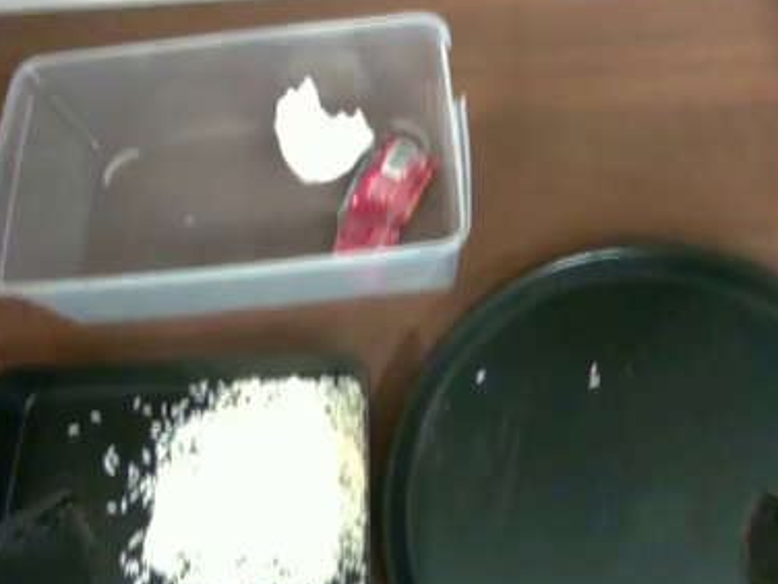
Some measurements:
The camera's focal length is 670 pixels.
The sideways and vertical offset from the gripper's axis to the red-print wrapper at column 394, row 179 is 2.2 centimeters left and 8.4 centimeters down.
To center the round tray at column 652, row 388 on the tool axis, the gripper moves 15.9 centimeters right and 19.4 centimeters down.
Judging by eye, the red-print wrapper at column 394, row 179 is 52.9 centimeters from the camera.
